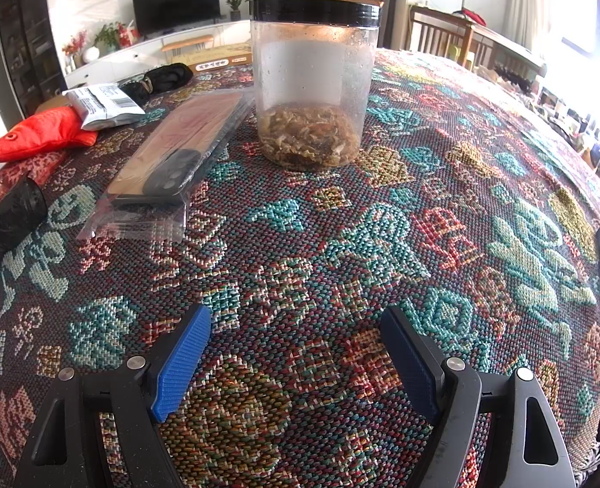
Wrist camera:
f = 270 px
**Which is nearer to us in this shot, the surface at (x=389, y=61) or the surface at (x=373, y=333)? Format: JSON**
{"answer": "surface at (x=373, y=333)"}

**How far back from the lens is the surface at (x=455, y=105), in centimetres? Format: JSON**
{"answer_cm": 29.3}

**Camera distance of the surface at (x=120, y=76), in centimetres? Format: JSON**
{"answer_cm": 184.2}

